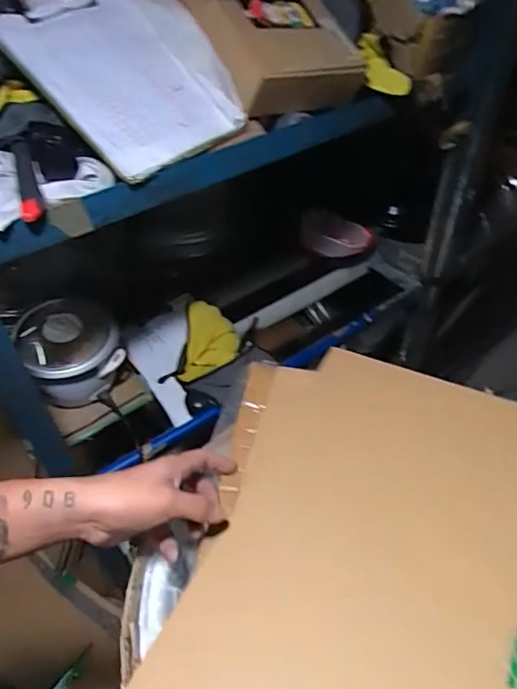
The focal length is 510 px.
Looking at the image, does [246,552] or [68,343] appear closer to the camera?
[246,552]

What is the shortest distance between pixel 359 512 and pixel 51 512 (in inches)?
12.06

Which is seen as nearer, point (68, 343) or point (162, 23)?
point (162, 23)

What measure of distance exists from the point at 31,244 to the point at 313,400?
0.39 meters

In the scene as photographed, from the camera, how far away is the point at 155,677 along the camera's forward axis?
19.79 inches

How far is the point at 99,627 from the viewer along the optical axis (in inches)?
58.46

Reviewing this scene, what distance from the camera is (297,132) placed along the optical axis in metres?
0.78

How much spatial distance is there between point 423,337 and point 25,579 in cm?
148.1

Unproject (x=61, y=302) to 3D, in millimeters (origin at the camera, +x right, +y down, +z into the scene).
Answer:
(-423, -91, 1089)

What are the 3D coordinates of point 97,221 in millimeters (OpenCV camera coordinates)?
(-209, -161, 661)

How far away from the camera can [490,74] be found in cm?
103.4

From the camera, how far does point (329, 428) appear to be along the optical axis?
1.947 ft

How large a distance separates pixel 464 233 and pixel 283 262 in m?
0.75

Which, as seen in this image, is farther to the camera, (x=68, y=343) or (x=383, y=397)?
(x=68, y=343)

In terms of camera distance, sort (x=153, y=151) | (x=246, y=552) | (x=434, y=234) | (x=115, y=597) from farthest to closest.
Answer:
(x=115, y=597) → (x=434, y=234) → (x=153, y=151) → (x=246, y=552)

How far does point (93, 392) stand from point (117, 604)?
80.6cm

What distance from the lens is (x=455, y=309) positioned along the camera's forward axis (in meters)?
1.86

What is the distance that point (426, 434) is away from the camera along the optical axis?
570 millimetres

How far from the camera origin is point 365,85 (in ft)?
2.80

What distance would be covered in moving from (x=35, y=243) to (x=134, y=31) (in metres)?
0.37

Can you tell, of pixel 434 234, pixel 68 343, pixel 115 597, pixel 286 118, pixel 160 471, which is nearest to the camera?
pixel 160 471

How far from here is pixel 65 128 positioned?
0.69 meters

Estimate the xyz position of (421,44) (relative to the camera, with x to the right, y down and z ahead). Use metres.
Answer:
(0.279, -0.514, 0.871)
